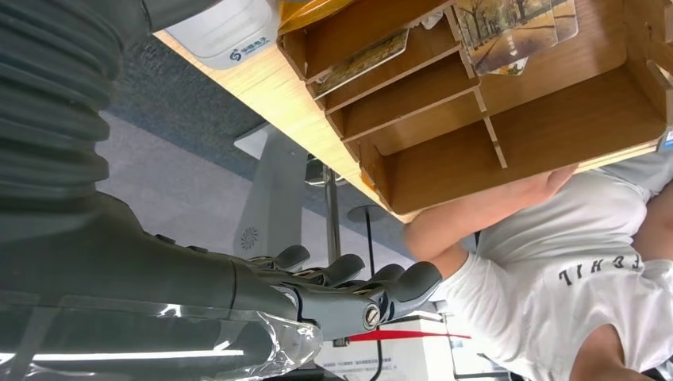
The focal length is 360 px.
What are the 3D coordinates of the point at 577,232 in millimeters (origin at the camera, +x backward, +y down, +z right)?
(-779, 97, 534)

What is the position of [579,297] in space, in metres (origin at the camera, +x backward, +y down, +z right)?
(-0.757, 0.233, 0.525)

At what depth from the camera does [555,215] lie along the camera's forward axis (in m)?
0.783

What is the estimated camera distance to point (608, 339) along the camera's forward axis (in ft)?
2.398

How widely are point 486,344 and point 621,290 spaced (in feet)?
1.020

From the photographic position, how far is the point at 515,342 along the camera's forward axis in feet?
2.476

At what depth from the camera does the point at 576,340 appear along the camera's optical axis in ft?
2.428

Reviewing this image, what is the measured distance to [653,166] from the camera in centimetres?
75.8

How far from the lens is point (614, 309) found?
0.748m

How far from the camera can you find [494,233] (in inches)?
34.02

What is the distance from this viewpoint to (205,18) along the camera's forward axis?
0.838 ft

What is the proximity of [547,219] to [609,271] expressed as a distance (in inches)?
6.53

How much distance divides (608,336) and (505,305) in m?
0.210

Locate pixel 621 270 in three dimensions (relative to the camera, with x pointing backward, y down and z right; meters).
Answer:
(-0.766, 0.177, 0.623)

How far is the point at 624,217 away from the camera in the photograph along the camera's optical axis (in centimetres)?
77.0
